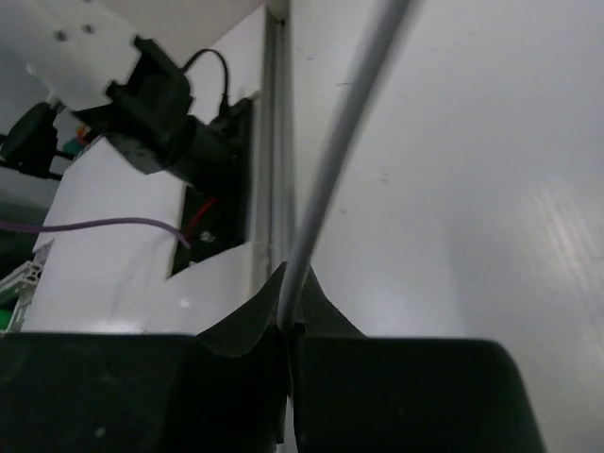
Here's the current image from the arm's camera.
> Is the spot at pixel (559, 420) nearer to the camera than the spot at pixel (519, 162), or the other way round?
spot at pixel (559, 420)
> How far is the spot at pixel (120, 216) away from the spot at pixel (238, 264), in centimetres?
30.5
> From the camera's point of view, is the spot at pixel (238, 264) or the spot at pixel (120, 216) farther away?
spot at pixel (120, 216)
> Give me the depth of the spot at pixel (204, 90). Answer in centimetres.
53.7
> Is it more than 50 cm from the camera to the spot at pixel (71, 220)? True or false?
true
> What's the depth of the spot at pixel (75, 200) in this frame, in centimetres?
69.6
